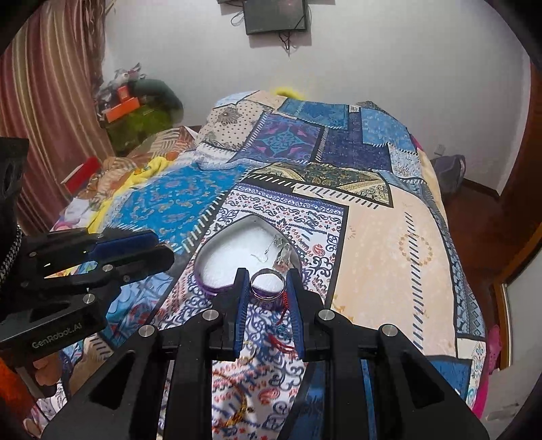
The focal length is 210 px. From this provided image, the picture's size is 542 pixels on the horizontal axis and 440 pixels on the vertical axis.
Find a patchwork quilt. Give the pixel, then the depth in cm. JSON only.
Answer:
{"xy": [400, 244], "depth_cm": 23.2}

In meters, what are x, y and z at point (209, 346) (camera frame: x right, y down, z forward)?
(-0.019, 0.043, 0.063)

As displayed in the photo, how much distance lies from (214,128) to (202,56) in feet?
3.880

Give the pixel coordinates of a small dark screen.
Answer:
(276, 15)

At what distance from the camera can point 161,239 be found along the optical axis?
0.855 ft

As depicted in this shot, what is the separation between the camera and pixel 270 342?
15.9cm

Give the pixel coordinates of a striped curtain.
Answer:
(44, 112)

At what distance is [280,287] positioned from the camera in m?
0.173

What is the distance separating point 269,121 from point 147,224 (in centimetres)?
50.3

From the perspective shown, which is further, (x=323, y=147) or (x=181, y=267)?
(x=323, y=147)

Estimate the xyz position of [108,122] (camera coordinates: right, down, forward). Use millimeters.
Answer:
(-1250, -818, 1181)

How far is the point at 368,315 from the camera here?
17.3 centimetres

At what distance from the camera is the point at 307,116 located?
2.191 feet

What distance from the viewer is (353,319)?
0.173 meters

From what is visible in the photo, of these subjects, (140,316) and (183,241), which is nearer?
(140,316)

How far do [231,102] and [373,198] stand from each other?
1.963 ft

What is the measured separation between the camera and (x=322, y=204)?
0.942ft

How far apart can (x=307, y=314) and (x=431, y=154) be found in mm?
1763

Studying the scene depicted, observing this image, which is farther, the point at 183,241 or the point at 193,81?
the point at 193,81

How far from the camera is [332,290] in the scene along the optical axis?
0.199 m
